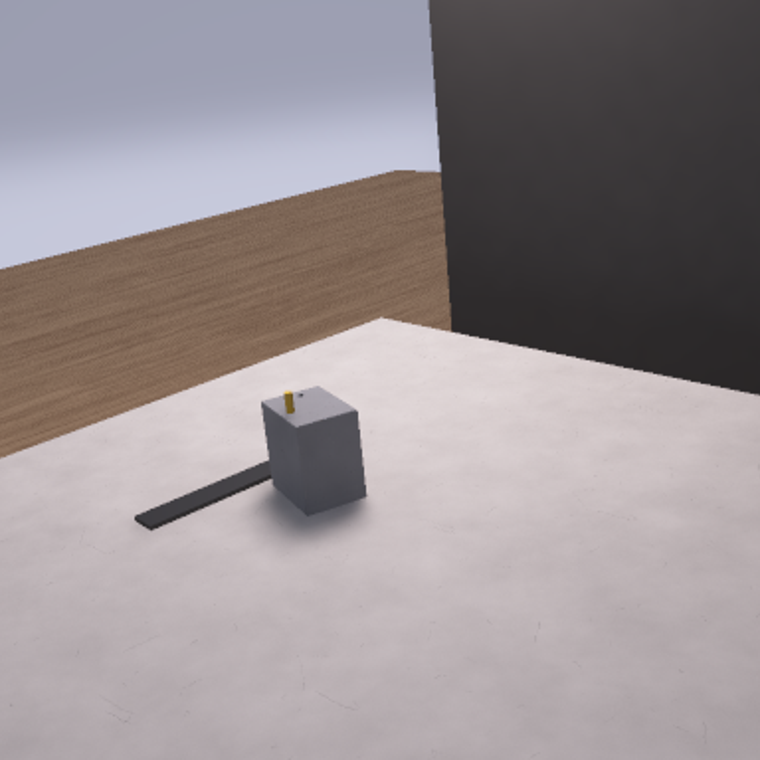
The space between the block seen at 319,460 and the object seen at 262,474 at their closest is 1.0 cm.
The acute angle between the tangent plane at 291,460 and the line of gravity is 1 deg.
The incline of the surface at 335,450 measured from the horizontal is 90 deg.
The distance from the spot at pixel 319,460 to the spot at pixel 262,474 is 9.8 cm.
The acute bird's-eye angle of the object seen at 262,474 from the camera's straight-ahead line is 50 deg.
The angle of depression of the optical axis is 20 deg.
